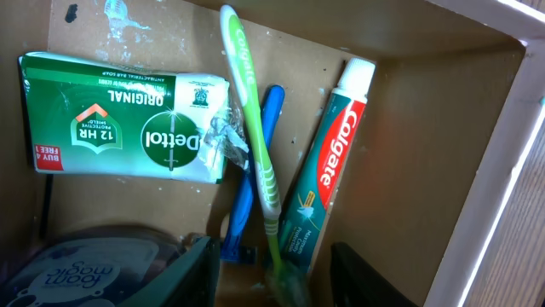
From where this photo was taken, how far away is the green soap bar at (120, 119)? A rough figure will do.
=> 13 centimeters.
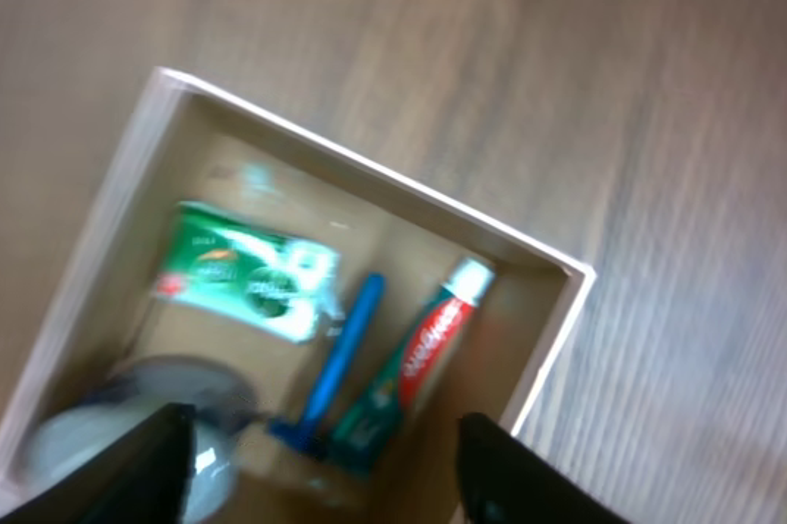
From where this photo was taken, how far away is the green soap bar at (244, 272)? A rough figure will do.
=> 26 centimeters.
